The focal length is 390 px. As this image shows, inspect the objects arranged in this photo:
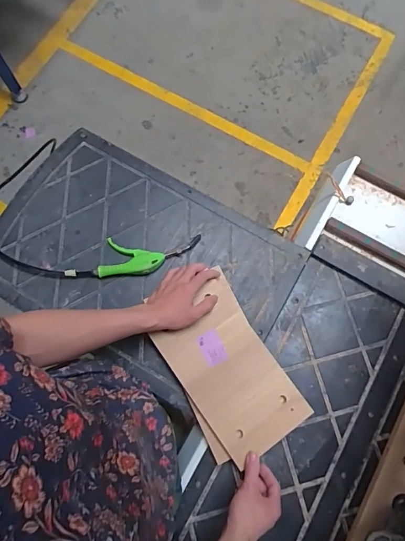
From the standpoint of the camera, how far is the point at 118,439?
0.444 m

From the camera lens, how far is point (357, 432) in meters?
0.710

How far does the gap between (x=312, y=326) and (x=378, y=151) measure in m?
1.234

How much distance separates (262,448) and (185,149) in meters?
1.352

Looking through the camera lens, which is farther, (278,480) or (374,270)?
(374,270)

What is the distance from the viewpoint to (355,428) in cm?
71.1

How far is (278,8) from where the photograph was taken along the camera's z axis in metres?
1.886

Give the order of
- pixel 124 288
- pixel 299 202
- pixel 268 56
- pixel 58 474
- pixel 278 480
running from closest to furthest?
pixel 58 474, pixel 278 480, pixel 124 288, pixel 299 202, pixel 268 56

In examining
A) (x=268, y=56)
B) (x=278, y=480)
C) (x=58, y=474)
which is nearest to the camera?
(x=58, y=474)

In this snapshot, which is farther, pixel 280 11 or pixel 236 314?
pixel 280 11

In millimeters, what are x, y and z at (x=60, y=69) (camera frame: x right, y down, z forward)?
(-629, -886, 1703)

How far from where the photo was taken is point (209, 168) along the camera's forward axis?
5.552 ft

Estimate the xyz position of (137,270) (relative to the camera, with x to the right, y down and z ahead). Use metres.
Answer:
(-0.127, -0.001, 0.747)

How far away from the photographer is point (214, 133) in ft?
5.702

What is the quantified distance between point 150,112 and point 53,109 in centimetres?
42.5

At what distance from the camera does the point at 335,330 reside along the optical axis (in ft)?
2.468

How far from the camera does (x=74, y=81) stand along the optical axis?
5.590 ft

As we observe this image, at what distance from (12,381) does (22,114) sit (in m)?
1.739

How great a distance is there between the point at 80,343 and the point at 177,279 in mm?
216

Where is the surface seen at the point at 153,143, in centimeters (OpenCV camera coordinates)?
(-21.7, -56.3, 170.5)

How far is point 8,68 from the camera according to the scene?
166.6cm

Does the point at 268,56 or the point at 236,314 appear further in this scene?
the point at 268,56

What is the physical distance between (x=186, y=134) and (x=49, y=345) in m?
1.398
